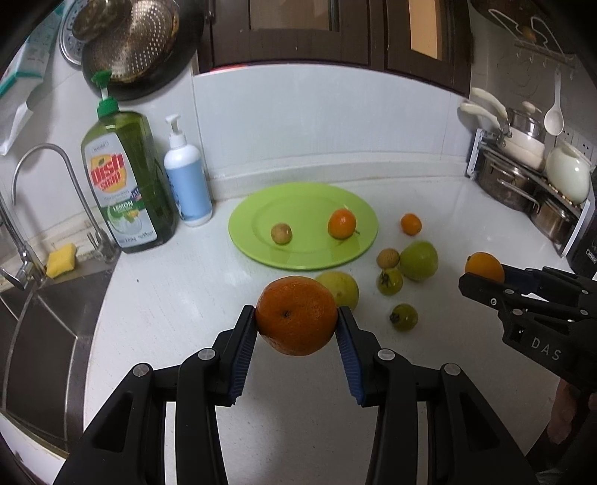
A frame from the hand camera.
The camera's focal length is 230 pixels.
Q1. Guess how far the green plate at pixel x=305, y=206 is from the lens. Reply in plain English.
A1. The green plate at pixel x=305, y=206 lies at roughly 38.1 centimetres from the camera.

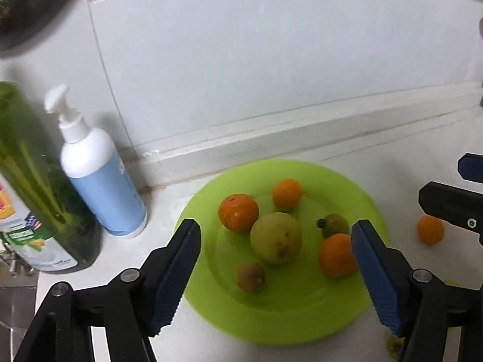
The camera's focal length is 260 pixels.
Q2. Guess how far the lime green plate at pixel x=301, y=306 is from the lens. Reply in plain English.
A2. The lime green plate at pixel x=301, y=306 lies at roughly 20.6 centimetres from the camera.

